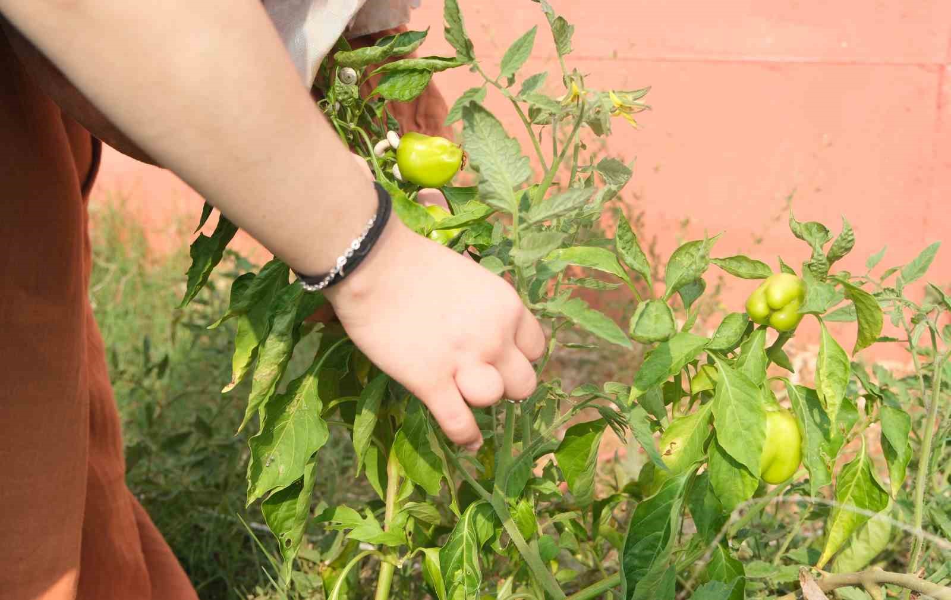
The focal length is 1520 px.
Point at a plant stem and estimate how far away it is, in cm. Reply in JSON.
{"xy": [925, 462], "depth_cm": 89.6}
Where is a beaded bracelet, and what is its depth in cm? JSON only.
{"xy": [354, 247], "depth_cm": 69.4}
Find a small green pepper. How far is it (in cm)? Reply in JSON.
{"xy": [428, 160], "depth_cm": 81.7}
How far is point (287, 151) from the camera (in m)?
0.670
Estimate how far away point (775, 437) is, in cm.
82.9
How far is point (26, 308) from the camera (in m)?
0.881
